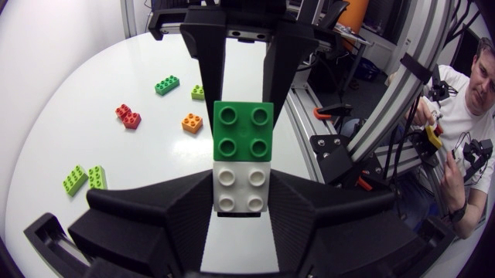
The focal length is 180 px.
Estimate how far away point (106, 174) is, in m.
0.256
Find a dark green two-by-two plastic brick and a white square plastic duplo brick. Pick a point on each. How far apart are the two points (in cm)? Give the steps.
Dark green two-by-two plastic brick: pixel (243, 119), depth ≈ 9.1 cm
White square plastic duplo brick: pixel (241, 177), depth ≈ 9.0 cm
Gap across the image ≈ 3.1 cm
Depth gap = 9.1 − 9.0 = 0.1 cm
Distance = √(gap across the image² + depth gap²) = √(3.1² + 0.1²) = 3.1 cm
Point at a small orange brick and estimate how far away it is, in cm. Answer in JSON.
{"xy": [193, 120], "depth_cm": 34.2}
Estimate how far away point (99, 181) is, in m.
0.224
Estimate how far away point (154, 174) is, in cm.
27.4
